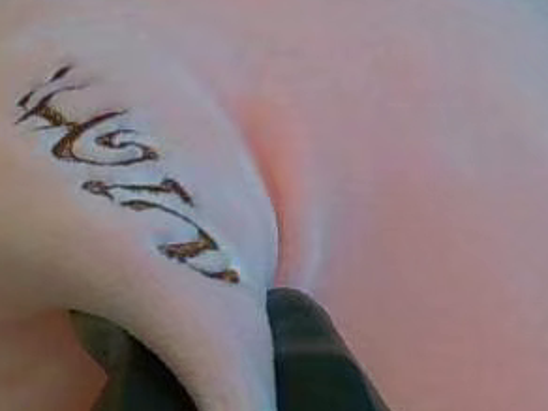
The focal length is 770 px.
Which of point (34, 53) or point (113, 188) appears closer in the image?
point (113, 188)

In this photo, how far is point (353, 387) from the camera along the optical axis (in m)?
0.068

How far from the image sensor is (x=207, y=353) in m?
0.064

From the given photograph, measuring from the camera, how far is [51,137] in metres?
0.095

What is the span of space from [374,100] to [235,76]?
27mm

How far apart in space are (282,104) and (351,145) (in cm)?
1.4

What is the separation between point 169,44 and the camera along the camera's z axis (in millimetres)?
133

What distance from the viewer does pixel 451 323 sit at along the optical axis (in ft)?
0.381

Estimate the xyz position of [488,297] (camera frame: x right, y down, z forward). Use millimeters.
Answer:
(32, 14, 121)

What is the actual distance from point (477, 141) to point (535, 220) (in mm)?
18

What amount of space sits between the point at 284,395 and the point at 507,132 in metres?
0.098

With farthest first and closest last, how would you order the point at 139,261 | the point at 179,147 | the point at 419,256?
1. the point at 419,256
2. the point at 179,147
3. the point at 139,261

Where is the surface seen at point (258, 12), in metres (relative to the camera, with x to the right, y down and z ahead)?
(-0.004, -0.038, 0.154)

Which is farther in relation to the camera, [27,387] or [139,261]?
[27,387]

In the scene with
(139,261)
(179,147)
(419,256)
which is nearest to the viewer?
(139,261)

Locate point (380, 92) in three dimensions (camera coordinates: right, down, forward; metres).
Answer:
(0.019, -0.020, 0.145)

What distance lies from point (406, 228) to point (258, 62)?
1.57 inches

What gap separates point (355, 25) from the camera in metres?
0.159

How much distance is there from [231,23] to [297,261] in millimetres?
58

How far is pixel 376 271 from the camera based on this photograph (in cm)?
11.9

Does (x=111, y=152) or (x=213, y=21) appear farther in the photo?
(x=213, y=21)

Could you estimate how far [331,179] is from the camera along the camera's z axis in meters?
0.126

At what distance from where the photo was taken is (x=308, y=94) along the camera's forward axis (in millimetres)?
138
